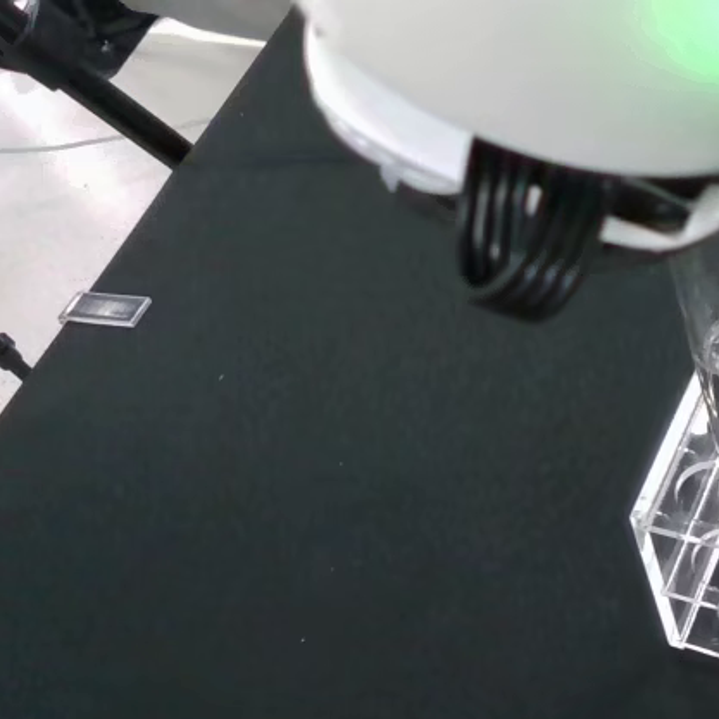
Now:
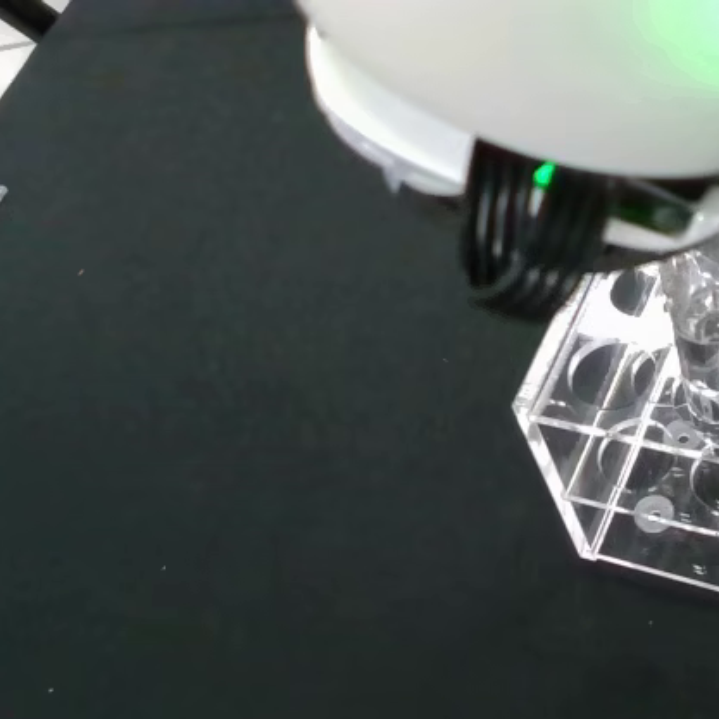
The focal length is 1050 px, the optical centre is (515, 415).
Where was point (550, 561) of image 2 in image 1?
[643, 647]
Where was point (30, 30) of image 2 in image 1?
[165, 157]
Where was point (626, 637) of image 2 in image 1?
[712, 716]
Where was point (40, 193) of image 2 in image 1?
[182, 305]
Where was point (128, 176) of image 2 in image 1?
[261, 293]
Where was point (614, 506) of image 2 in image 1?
[700, 600]
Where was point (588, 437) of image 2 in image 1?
[683, 542]
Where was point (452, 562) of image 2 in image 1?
[557, 645]
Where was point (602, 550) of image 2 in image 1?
[689, 640]
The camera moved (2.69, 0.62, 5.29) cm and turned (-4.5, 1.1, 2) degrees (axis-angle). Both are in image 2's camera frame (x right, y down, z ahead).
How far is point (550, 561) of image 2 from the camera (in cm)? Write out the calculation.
In image 1: (643, 647)
Lens distortion: small
With the camera's turn undone = (643, 647) rotated by (4.5, -1.1, -2) degrees = (627, 557)
Parallax in x = 627 - 550 = 77 px
Pixels from centre = 627 - 515 = 112 px
Depth = (focal length · move right - pixels from centre · move ahead) / parallax = (1050 · 2.69 - 112 · 5.29) / 77 = (2824.5 - 592.48) / 77 = 2232.02 / 77 = 29.0 cm
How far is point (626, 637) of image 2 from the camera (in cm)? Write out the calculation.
In image 1: (712, 716)
Lens distortion: small
With the camera's turn undone = (712, 716) rotated by (4.5, -1.1, -2) degrees = (696, 621)
Parallax in x = 696 - 626 = 70 px
Pixels from centre = 696 - 515 = 181 px
Depth = (focal length · move right - pixels from centre · move ahead) / parallax = (1050 · 2.69 - 181 · 5.29) / 70 = (2824.5 - 957.49) / 70 = 1867.01 / 70 = 26.7 cm
